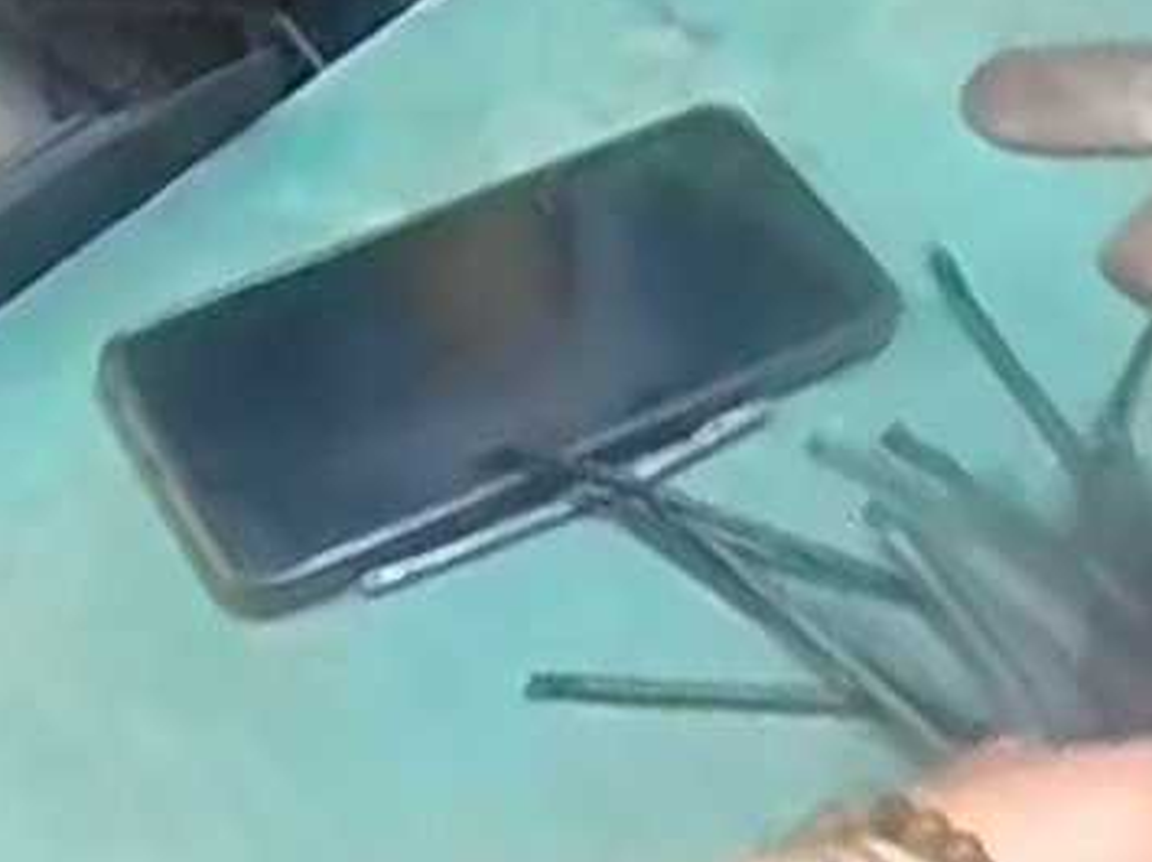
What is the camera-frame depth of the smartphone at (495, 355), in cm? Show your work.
Edges: (159, 510), (852, 231)
Real size across the line of sight ≈ 16.1 cm
Size in pixels = √((852 - 159)² + (510 - 231)²) = 747 px
Focal length ≈ 2230 px
Distance from the camera = focal length · real size / size in pixels = 2230 · 16.1 / 747 = 48.1 cm
